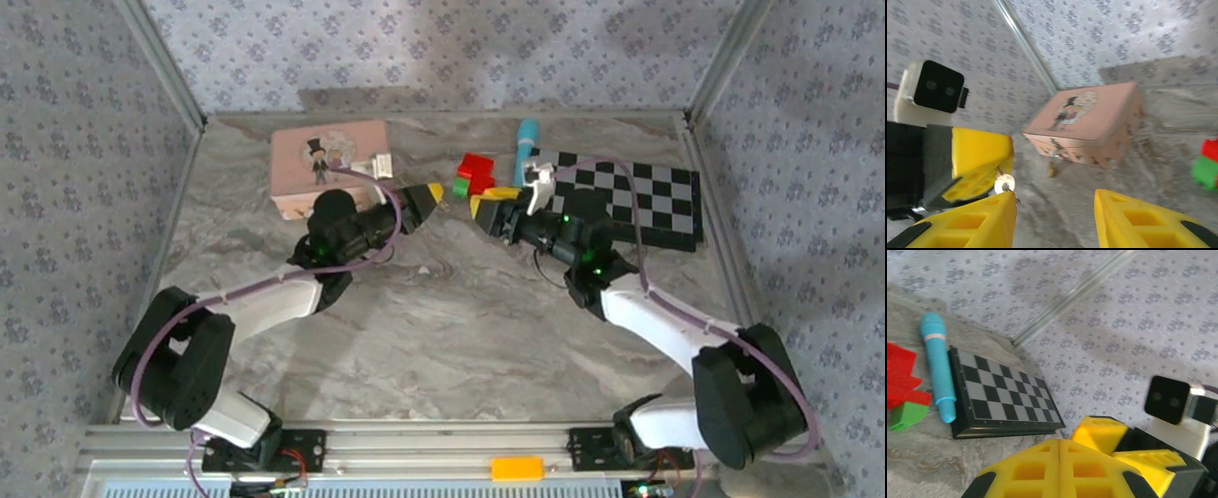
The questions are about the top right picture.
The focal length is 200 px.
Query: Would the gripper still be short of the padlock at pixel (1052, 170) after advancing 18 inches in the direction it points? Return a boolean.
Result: False
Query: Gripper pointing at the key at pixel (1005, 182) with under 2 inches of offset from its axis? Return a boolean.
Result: True
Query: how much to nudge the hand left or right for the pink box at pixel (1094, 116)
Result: The TCP must translate sideways to align with the pink box at pixel (1094, 116), by 3.1 inches right.
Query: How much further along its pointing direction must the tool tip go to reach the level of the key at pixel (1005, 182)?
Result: The key at pixel (1005, 182) lies ahead of the gripper tips, along the gripper axis, by 0.5 inches.
